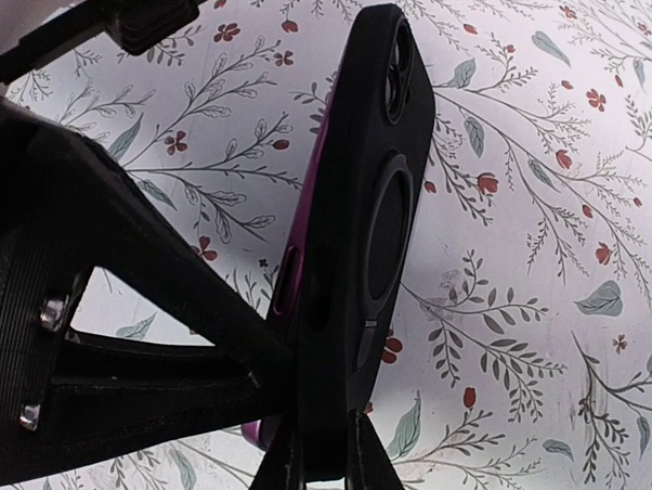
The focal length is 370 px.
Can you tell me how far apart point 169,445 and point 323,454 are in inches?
4.68

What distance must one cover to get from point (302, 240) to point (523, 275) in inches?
4.77

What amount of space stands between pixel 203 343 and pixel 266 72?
0.145 meters

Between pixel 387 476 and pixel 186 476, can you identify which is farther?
pixel 186 476

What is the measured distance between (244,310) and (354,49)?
0.255ft

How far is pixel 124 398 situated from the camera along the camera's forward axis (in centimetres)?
6.6

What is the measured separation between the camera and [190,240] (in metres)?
0.169

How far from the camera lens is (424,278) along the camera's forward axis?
0.529 feet

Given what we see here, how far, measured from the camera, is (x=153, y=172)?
0.582 ft

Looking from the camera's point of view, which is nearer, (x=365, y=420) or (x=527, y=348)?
(x=365, y=420)

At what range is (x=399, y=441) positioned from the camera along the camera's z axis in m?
0.147

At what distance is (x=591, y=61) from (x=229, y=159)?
0.798 ft

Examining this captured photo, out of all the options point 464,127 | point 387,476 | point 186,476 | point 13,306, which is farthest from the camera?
point 464,127

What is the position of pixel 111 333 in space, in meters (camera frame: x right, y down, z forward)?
(-0.108, 0.045, 0.161)

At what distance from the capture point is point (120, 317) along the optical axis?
163 mm

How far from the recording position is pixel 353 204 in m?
0.089

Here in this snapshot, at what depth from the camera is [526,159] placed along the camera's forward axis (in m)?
0.171

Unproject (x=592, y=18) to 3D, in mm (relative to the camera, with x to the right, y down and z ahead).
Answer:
(204, -170, 192)

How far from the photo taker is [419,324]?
0.157 metres

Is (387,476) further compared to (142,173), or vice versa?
(142,173)

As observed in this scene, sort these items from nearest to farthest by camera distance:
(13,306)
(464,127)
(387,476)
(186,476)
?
1. (13,306)
2. (387,476)
3. (186,476)
4. (464,127)

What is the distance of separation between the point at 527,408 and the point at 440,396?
4.7 cm

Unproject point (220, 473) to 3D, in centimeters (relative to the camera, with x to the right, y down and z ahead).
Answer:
(-4.9, 10.7, 14.6)
